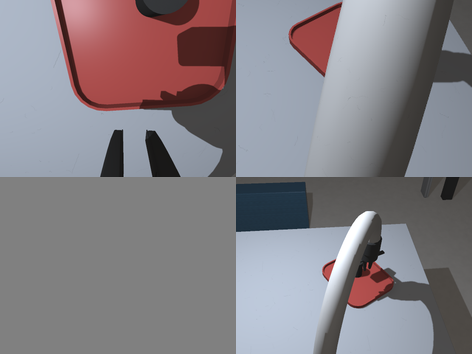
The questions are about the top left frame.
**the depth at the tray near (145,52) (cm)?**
About 21.1 cm

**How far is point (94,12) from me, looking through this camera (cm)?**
About 19.5 cm

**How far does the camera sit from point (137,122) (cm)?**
About 26.1 cm

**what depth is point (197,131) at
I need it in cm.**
About 26.2 cm

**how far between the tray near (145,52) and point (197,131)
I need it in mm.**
About 165 mm

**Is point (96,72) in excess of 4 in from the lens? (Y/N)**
Y

